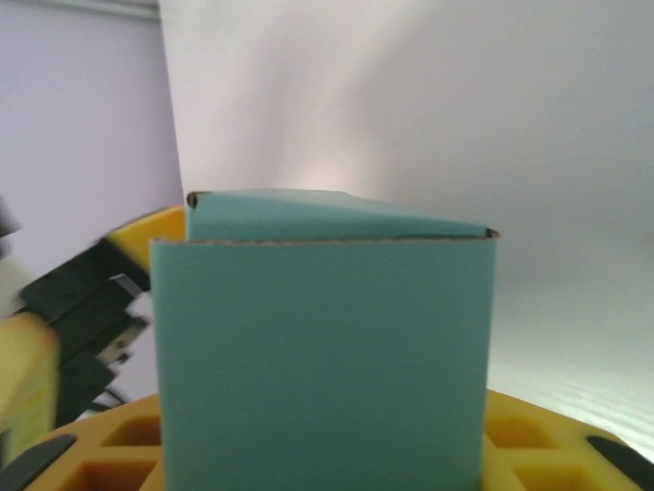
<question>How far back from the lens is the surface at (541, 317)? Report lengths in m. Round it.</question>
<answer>Approximately 0.15m.</answer>
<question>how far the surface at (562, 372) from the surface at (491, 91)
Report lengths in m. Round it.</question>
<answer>Approximately 0.11m.</answer>
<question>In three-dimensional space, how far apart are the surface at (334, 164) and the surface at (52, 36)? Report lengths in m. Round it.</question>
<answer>Approximately 0.61m.</answer>
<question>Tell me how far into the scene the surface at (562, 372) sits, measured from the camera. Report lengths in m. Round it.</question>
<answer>Approximately 0.15m.</answer>
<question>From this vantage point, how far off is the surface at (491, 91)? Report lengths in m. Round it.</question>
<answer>Approximately 0.16m.</answer>
